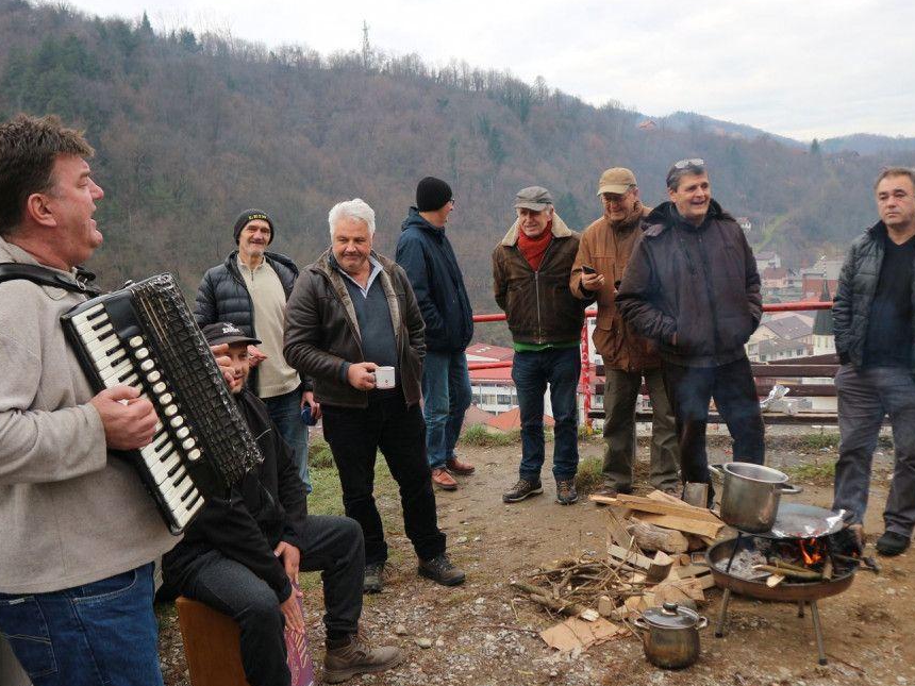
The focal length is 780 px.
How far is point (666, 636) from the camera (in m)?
3.426
